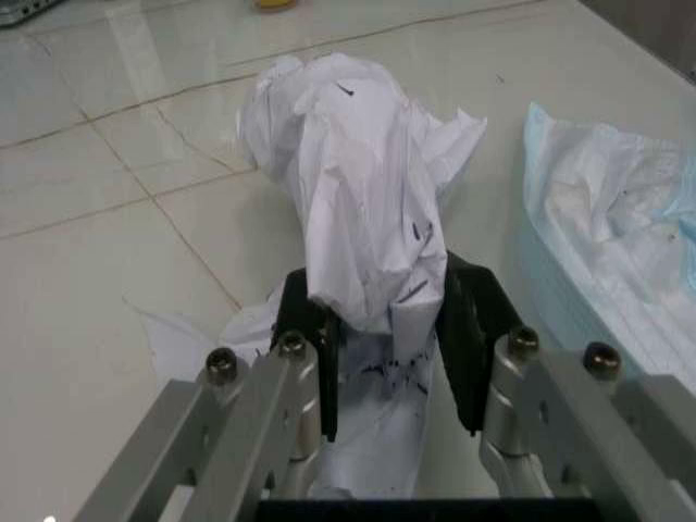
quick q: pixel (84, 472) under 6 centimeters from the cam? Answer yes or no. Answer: no
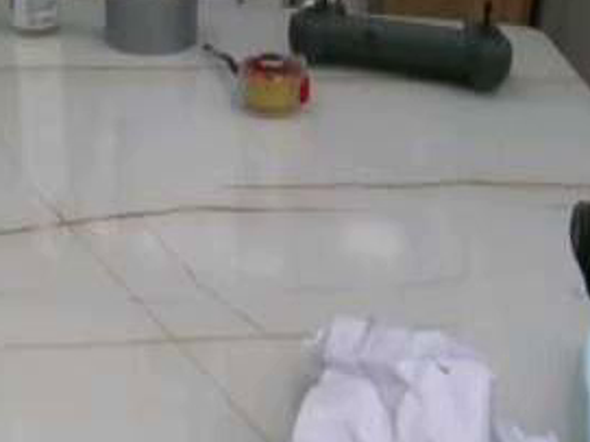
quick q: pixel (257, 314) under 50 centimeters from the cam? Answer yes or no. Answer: yes
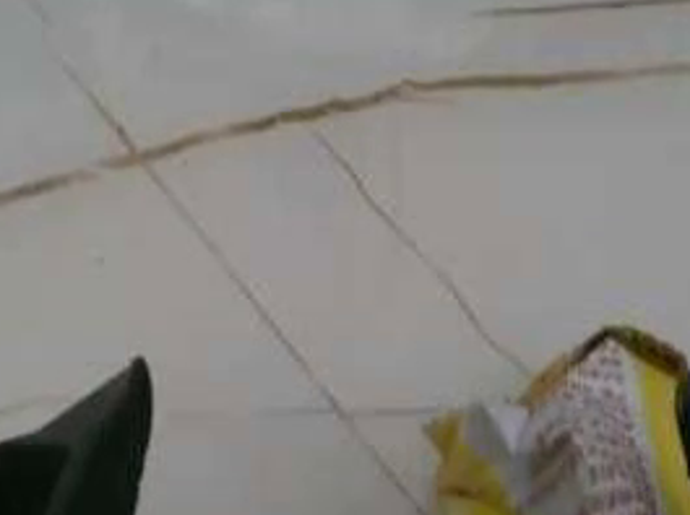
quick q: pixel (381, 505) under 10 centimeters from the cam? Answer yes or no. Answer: no
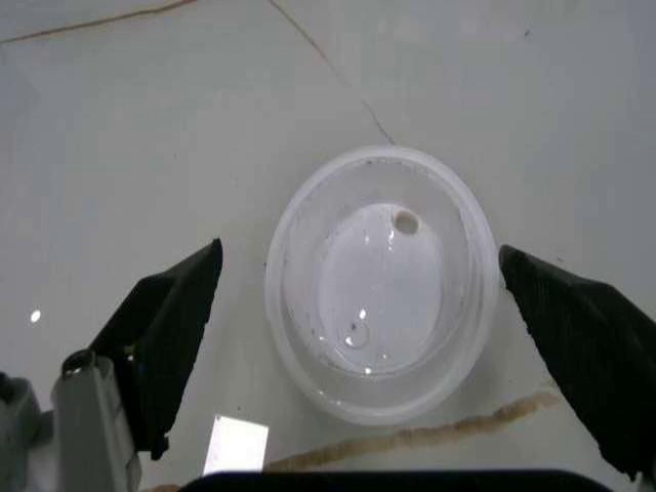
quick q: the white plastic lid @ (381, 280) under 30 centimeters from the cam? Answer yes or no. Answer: yes
